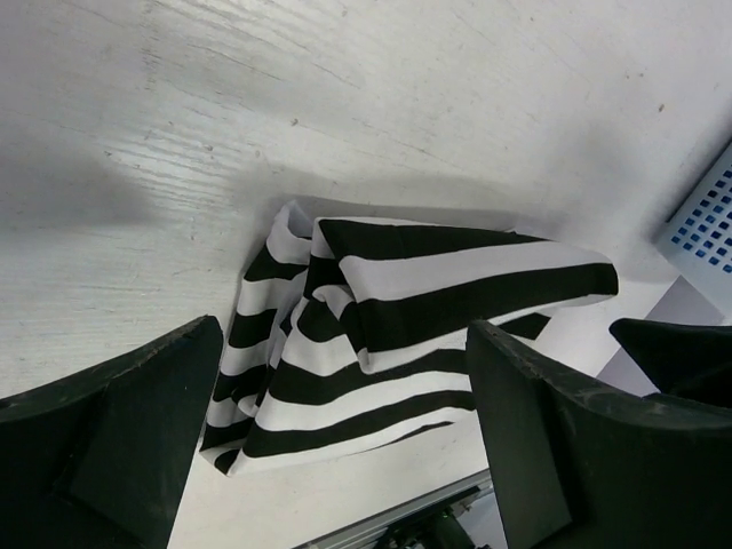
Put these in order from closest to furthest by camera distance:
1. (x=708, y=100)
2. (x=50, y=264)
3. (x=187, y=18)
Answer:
(x=187, y=18)
(x=50, y=264)
(x=708, y=100)

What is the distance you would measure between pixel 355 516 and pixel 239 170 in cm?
42.7

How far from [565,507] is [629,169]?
1.159 feet

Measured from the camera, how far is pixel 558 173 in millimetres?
300

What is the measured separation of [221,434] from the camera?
249mm

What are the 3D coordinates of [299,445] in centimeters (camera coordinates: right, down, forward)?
(-3.1, 8.8, 23.8)

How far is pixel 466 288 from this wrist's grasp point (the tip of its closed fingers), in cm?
7.6

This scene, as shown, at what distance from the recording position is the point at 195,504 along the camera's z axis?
0.296 m

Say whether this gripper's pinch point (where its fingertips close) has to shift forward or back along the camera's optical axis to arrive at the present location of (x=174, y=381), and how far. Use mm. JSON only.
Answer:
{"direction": "back", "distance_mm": 34}

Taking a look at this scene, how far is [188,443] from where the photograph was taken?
12.4 cm

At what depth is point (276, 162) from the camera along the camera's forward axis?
0.181 m

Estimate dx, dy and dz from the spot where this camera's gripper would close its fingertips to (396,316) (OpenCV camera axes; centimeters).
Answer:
(2.1, -0.2, 2.6)

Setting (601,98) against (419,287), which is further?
(601,98)

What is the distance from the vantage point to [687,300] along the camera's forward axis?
2.149ft

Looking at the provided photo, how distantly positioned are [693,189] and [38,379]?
56.2cm

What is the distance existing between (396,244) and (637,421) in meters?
0.141

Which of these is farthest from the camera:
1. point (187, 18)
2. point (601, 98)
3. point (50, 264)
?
point (601, 98)

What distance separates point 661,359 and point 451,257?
186 millimetres

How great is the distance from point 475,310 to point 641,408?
0.126 meters

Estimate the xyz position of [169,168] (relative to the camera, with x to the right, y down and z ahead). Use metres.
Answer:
(-0.067, -0.039, 0.159)

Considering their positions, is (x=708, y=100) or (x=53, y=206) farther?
(x=708, y=100)

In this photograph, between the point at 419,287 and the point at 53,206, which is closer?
the point at 53,206

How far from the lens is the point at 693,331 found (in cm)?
27.7

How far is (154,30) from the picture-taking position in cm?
13.3

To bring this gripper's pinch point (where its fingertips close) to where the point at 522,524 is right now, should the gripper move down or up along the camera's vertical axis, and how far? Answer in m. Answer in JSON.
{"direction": "down", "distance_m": 0.038}

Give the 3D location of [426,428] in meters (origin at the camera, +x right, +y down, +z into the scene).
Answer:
(0.051, 0.111, 0.334)

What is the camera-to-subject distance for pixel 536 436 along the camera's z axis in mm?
90
